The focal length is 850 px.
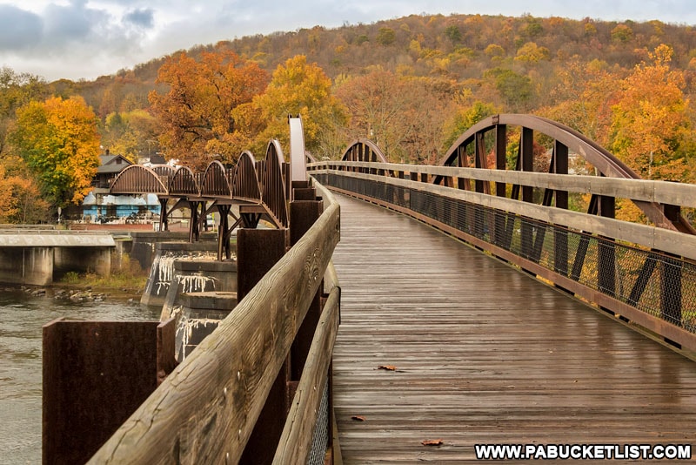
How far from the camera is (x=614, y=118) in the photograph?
46.3 m

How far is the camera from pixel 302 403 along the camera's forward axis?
262cm

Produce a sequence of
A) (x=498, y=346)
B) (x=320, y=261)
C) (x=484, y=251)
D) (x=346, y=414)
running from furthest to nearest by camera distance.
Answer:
(x=484, y=251) → (x=498, y=346) → (x=346, y=414) → (x=320, y=261)

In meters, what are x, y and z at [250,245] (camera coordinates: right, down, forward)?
(-0.38, 0.05, 3.26)

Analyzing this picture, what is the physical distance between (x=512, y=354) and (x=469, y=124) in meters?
58.3

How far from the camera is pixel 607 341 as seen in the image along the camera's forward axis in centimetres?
654

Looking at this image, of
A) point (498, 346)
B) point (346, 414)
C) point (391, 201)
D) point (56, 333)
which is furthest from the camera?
point (391, 201)

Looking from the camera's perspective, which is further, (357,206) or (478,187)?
(357,206)

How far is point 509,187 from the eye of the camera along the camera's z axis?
44375mm

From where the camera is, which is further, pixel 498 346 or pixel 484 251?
pixel 484 251

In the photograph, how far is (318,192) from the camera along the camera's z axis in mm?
8617

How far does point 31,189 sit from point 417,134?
109ft

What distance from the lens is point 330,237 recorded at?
15.6 feet

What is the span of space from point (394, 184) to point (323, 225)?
610 inches

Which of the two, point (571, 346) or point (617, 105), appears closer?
point (571, 346)

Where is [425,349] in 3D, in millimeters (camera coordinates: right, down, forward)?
(571, 857, 6223)

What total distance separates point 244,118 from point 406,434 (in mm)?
59575

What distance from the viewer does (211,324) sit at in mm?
26156

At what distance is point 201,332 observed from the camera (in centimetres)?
2584

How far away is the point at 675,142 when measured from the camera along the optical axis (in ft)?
133

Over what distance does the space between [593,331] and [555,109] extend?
4814 cm

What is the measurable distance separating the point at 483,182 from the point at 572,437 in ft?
29.2

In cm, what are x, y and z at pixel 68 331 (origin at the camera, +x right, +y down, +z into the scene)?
(-61, 22, 186)
